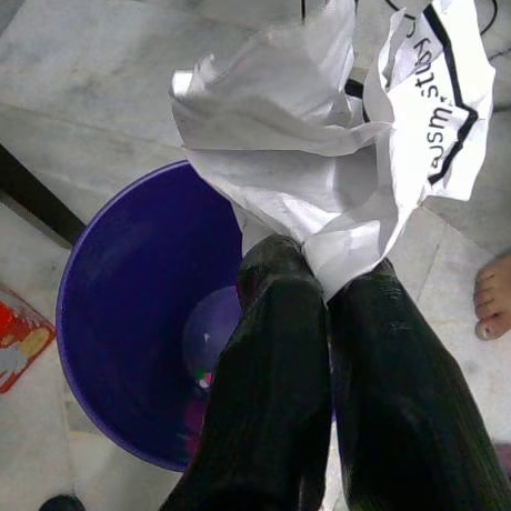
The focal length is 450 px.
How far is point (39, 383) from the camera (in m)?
0.64
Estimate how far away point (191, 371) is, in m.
0.62
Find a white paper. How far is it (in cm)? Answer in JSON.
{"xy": [273, 132], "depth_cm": 9.6}
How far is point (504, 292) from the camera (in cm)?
64.6
